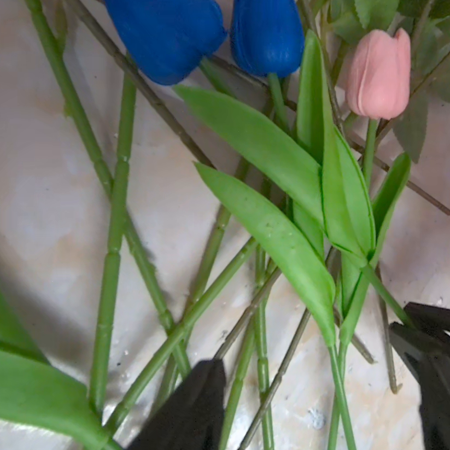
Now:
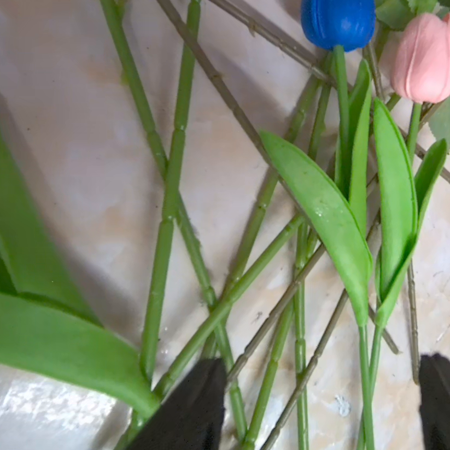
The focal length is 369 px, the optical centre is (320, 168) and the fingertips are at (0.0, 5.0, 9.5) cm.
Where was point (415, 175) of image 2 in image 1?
[379, 189]
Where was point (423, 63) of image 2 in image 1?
[374, 80]
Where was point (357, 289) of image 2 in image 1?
[318, 307]
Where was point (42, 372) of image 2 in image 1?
out of view
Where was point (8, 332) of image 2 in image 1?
out of view
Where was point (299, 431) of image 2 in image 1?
[266, 448]
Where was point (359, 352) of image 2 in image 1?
[330, 364]
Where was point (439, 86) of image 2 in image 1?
[391, 102]
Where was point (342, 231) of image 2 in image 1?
[294, 252]
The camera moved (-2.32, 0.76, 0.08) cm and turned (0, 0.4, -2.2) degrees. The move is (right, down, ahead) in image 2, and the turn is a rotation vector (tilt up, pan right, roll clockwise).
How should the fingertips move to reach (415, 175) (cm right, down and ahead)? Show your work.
Same point in image 1: (379, 189)
Lens distortion: small
With the camera's turn undone = (379, 189) rotated by (0, -0.4, 2.2) degrees = (376, 191)
Disparity in x = 376 - 415 = -39 px
Pixels from centre = 376 - 320 = 56 px
Depth = (focal length × move right - pixels from centre × move ahead) / disparity = (369 × (-2.32) - 56 × 0.08) / (-39) = (-856.08 - 4.48) / (-39) = -860.56 / (-39) = 22.1 cm
Right of the camera = (x - centre x) × depth / focal length = (415 - 320) × 22.1 / 369 = 5.7 cm
Down from the camera = (y - centre y) × depth / focal length = (175 - 168) × 22.1 / 369 = 0.4 cm
Offset = (right, down, depth) - fingertips = (5.7, 0.4, 22.1) - (0.0, 5.0, 9.5) = (5.7, -4.6, 12.6) cm
Would the fingertips close on that exact spot? no
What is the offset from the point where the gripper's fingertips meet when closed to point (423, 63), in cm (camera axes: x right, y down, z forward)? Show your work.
Same point in image 1: (374, 80)
Lens distortion: small
With the camera's turn undone = (374, 80) rotated by (0, -0.4, 2.2) degrees = (375, 82)
Disparity in x = 375 - 423 = -48 px
Pixels from centre = 375 - 320 = 55 px
Depth = (focal length × move right - pixels from centre × move ahead) / disparity = (369 × (-2.32) - 55 × 0.08) / (-48) = (-856.08 - 4.4) / (-48) = -860.48 / (-48) = 17.9 cm
Right of the camera ≈ 5.0 cm
Down from the camera ≈ -4.8 cm
Offset = (right, down, depth) - fingertips = (5.0, -4.8, 17.9) - (0.0, 5.0, 9.5) = (5.0, -9.8, 8.4) cm
Would the fingertips close on that exact spot? no
